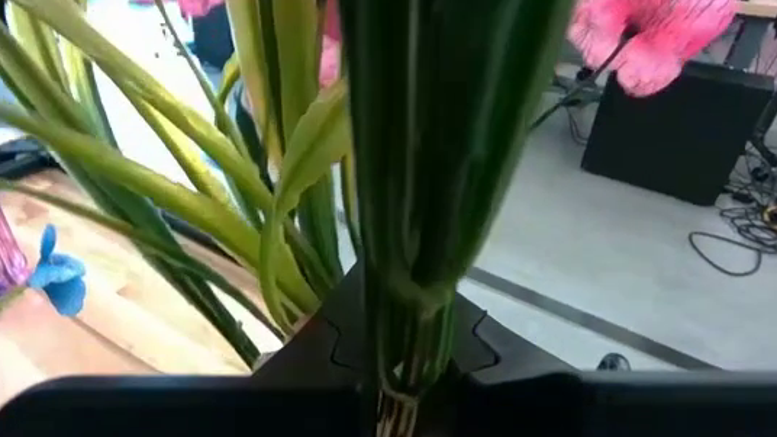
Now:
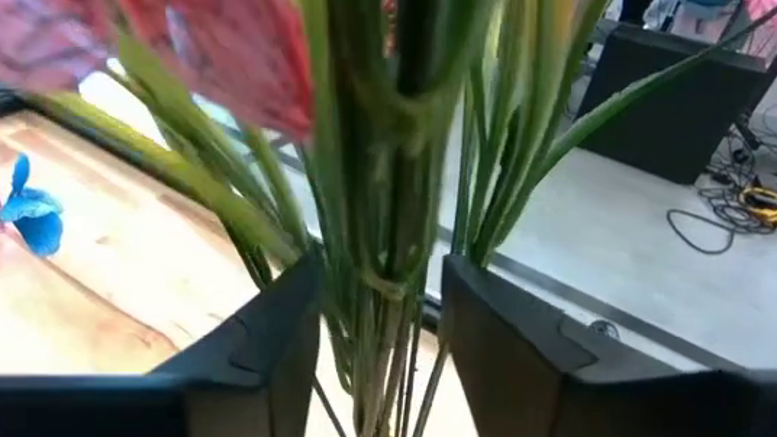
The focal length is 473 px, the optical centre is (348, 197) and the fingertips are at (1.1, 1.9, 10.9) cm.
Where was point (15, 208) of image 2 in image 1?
[43, 274]
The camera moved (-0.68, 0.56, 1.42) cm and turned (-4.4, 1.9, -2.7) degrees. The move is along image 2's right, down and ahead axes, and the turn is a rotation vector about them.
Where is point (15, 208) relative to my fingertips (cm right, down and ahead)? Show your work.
Match in image 1: (43, 274)
Lens distortion: small
Corrected for the turn = (43, 274) rotated by (4.4, -1.9, 2.7) degrees = (21, 223)
Shift in y = 223 − 208 = 15 px
Pixels from centre = 223 − 197 = 26 px
Depth = (focal length × move down − pixels from centre × move ahead) / shift = (473 × 0.56 − 26 × 1.42) / 15 = (264.88 − 36.92) / 15 = 227.96 / 15 = 15.2 cm
Right of the camera ≈ -10.9 cm
Down from the camera ≈ 0.3 cm
Offset = (right, down, depth) − fingertips = (-10.9, 0.3, 15.2) − (1.1, 1.9, 10.9) = (-12.0, -1.6, 4.3) cm
Between the fingers? no
